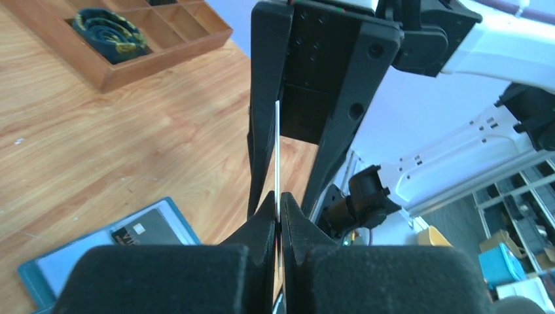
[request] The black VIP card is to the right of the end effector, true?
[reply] nope
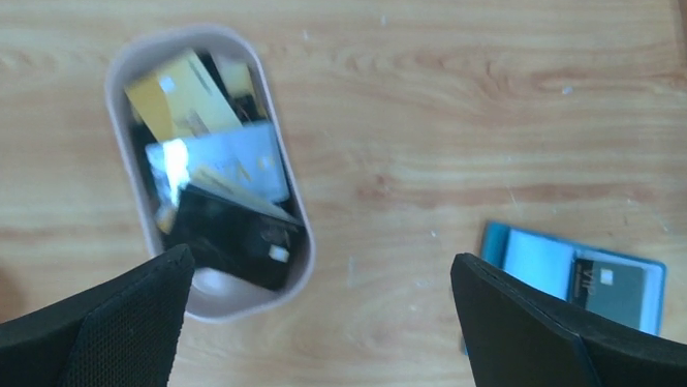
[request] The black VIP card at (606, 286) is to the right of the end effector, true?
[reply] yep
